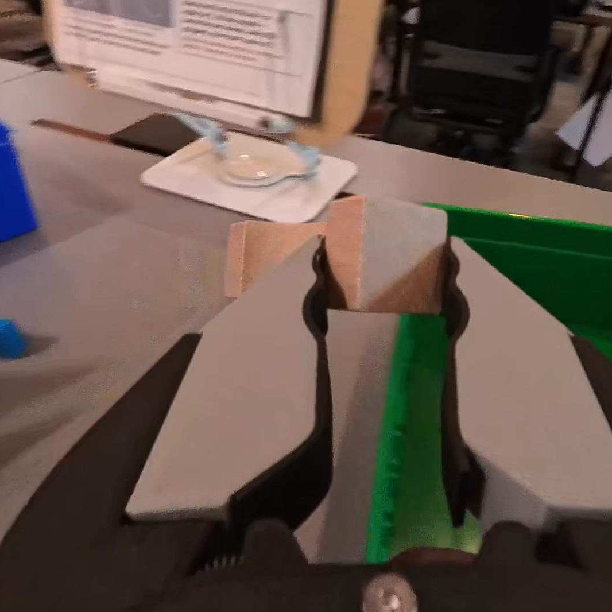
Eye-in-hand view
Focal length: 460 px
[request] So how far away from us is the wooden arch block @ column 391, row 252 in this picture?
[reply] 11.9 cm
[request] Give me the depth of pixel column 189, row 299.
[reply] 43.7 cm
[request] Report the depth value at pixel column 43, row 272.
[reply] 47.0 cm
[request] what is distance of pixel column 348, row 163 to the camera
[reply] 61.0 cm
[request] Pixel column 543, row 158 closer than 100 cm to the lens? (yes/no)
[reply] No
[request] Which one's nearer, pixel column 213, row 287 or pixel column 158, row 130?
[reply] Pixel column 213, row 287
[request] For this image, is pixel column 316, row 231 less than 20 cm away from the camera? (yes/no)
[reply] Yes
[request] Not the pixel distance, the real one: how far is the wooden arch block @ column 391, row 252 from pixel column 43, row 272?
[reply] 43.4 cm
